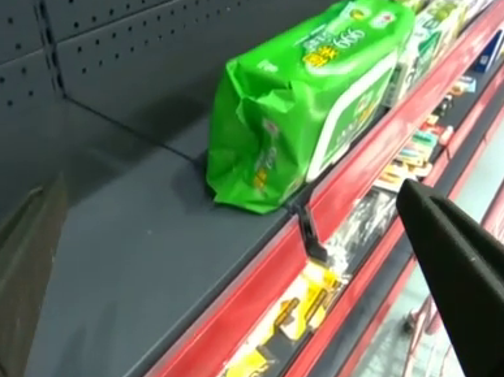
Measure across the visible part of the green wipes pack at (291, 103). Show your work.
Actual span ≈ 21.0 cm
Edge pixels: (207, 171), (410, 9)
Apparent span = √((410 − 207)² + (171 − 9)²) = 260 px
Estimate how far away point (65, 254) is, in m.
0.31
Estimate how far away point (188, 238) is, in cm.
31.5
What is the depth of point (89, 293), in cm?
28.2
